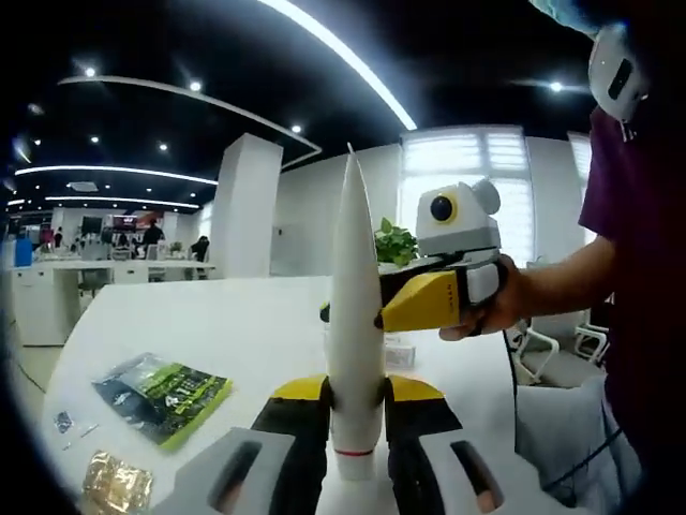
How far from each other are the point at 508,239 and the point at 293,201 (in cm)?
327.4

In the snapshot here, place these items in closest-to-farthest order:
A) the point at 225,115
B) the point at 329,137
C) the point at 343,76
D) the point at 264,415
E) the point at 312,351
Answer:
the point at 264,415
the point at 312,351
the point at 343,76
the point at 225,115
the point at 329,137

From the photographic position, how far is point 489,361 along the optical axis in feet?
0.921

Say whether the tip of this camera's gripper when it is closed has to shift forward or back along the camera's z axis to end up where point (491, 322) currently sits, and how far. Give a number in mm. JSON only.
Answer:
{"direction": "forward", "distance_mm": 59}

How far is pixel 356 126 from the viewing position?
2.586 meters

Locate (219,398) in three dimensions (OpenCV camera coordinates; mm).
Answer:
(-128, 120, 164)

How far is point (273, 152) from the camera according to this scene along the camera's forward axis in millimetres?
2798

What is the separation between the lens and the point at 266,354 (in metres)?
0.285

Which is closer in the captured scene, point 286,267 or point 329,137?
point 329,137

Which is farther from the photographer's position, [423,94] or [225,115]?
[225,115]

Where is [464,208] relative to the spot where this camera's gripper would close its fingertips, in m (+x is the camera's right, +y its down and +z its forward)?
(0.097, -0.104, 0.046)

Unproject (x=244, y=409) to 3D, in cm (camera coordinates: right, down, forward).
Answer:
(-9.7, 12.3, 16.0)

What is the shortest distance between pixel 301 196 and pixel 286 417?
382.3cm

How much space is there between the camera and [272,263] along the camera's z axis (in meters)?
3.819

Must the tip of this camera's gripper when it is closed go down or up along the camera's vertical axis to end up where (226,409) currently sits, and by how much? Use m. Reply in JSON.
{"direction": "down", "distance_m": 0.072}

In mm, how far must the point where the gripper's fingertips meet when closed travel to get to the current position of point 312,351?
212

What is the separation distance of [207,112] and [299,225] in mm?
2319

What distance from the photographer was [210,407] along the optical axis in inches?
5.79

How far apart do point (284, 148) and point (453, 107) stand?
2593 mm

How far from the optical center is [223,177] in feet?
8.653

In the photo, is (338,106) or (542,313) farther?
(338,106)

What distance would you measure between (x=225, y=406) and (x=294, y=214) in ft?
12.234

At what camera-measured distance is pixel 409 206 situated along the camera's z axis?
8.714 ft

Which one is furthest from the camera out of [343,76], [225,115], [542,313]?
[225,115]

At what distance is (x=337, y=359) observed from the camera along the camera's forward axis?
0.293ft

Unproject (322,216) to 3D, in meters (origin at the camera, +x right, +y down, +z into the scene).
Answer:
(-0.463, -0.832, 3.306)

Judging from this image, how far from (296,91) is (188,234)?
473.1 cm
